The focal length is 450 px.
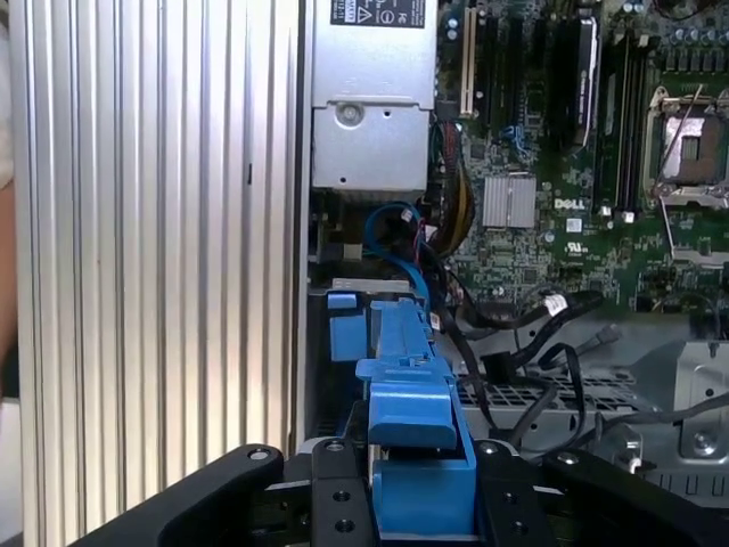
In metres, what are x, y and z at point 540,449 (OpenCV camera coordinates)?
(0.125, 0.122, 0.319)

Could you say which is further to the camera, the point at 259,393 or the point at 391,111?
the point at 259,393

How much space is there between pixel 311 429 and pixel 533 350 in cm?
16.6

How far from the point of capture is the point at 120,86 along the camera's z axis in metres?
0.408

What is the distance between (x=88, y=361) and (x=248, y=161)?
0.246 meters

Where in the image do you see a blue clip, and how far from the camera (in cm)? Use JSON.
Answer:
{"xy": [345, 324], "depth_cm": 26.1}

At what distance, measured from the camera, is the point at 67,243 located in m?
0.420

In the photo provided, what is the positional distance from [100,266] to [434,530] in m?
0.422

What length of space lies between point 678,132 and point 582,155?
68mm

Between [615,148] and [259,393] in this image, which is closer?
[615,148]

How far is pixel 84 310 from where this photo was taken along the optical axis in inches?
16.69

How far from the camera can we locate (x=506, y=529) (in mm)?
81

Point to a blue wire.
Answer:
(404, 266)

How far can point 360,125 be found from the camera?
243mm

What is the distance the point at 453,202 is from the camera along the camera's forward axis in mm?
312

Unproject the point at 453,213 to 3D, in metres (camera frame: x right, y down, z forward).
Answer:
(0.062, -0.046, 0.314)

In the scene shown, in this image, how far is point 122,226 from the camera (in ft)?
1.369

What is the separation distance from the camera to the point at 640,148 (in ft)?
1.230

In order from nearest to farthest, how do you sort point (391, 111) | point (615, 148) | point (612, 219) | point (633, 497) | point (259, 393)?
point (633, 497) → point (391, 111) → point (615, 148) → point (612, 219) → point (259, 393)

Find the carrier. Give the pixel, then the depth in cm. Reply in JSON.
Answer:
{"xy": [409, 393], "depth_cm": 11.1}
